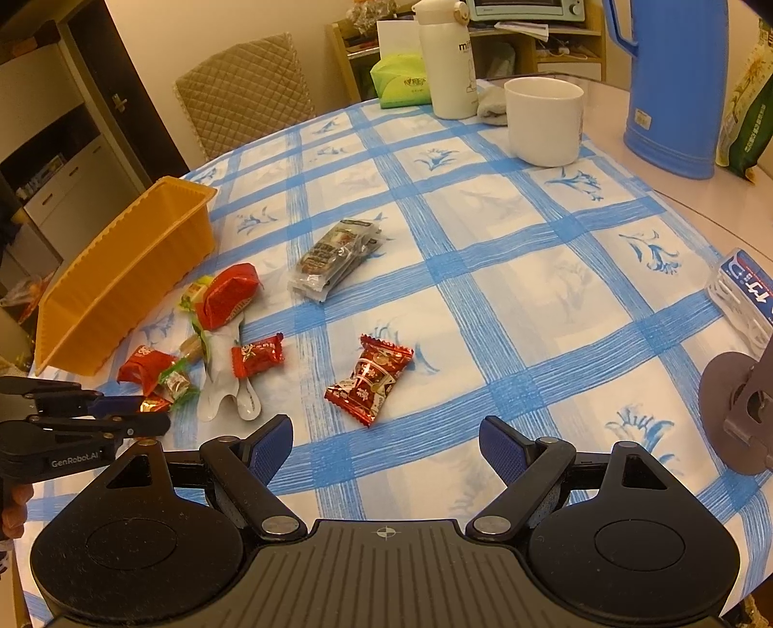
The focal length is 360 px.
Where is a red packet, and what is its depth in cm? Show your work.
Pixel: (361, 395)
Endpoints: (346, 411), (388, 342)
Size in pixels = sqrt((388 - 346)^2 + (411 - 342)^2) = 81 px
Actual size: about 5.0 cm
Depth = focal length * actual size / size in pixels = 360 * 5.0 / 81 = 22.2 cm
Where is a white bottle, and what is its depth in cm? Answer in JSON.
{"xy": [444, 35], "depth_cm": 33.8}
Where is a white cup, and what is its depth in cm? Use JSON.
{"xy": [543, 105], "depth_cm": 26.1}
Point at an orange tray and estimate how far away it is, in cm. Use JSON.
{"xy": [159, 238], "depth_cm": 29.1}
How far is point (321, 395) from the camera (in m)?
0.227
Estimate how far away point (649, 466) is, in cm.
6.7
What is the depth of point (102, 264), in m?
0.388
